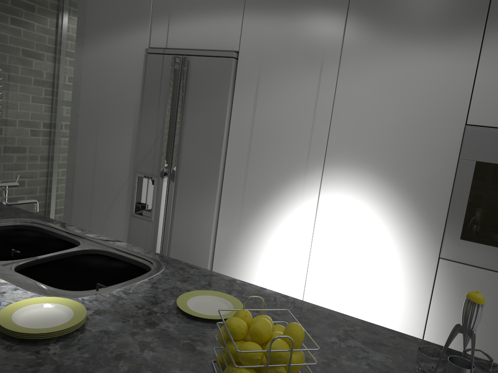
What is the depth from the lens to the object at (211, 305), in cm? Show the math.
Edge pixels: (176, 301), (243, 307)
Real span across the line of sight ≈ 21.6 cm
Span in the image = √((243 - 176)² + (307 - 301)²) = 67 px
Focal length ≈ 430 px
Depth = focal length × real span / span in the image = 430 × 21.6 / 67 = 138.6 cm
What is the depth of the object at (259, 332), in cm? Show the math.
Edge pixels: (260, 317), (260, 344)
Real span across the line of sight ≈ 6.3 cm
Span in the image = 344 - 317 = 27 px
Depth = focal length × real span / span in the image = 430 × 6.3 / 27 = 100.3 cm
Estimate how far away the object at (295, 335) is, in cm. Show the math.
Edge pixels: (295, 322), (295, 349)
Real span across the line of sight ≈ 6.2 cm
Span in the image = 349 - 322 = 27 px
Depth = focal length × real span / span in the image = 430 × 6.2 / 27 = 98.7 cm
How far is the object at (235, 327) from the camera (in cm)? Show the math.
Edge pixels: (236, 317), (236, 340)
Real span across the line of sight ≈ 5.4 cm
Span in the image = 340 - 317 = 23 px
Depth = focal length × real span / span in the image = 430 × 5.4 / 23 = 101.0 cm
